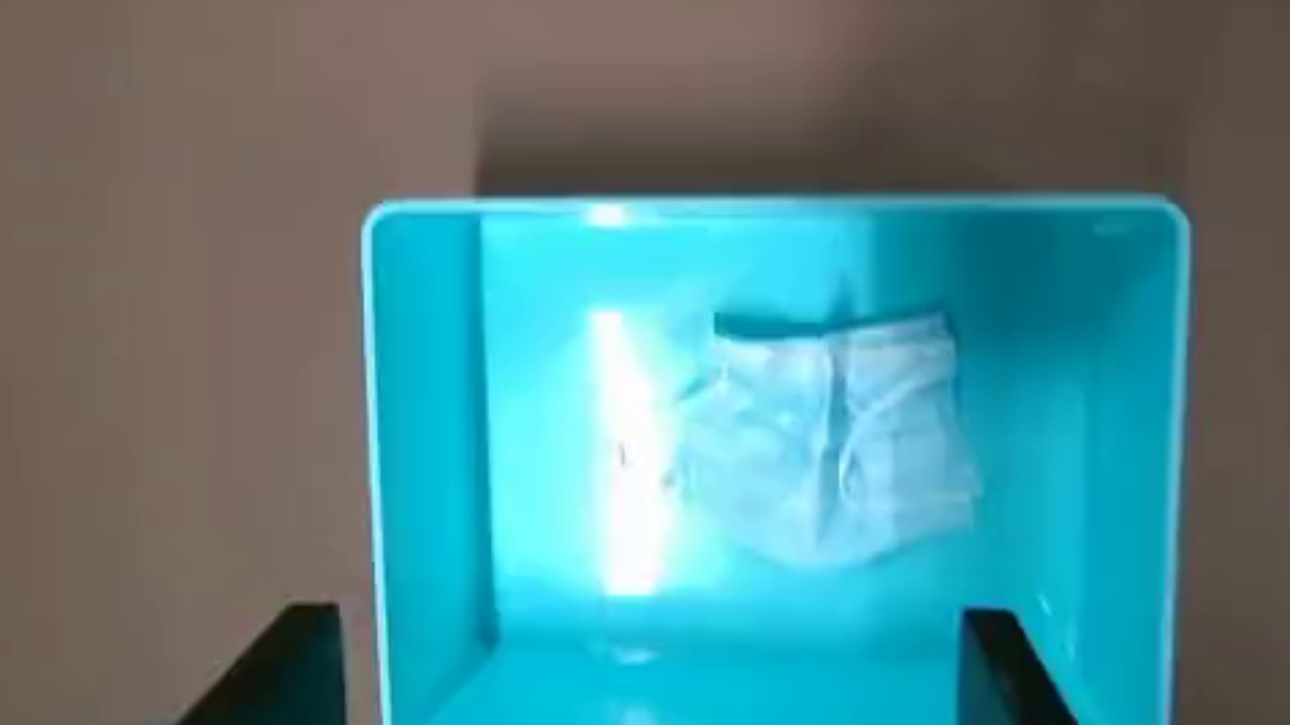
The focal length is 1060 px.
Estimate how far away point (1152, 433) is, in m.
0.42
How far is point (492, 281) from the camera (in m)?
0.52
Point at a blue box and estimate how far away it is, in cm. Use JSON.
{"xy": [579, 636], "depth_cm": 53.6}
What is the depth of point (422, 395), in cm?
46.8
